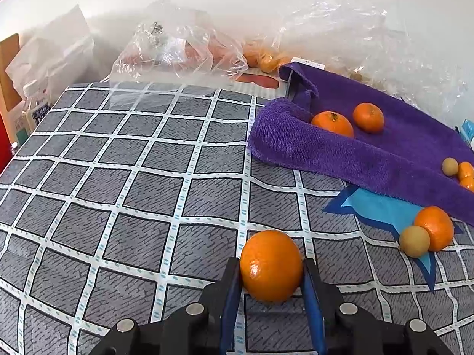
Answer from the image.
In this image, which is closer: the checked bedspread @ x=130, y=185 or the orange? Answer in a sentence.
The orange is in front.
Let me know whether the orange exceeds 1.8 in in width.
No.
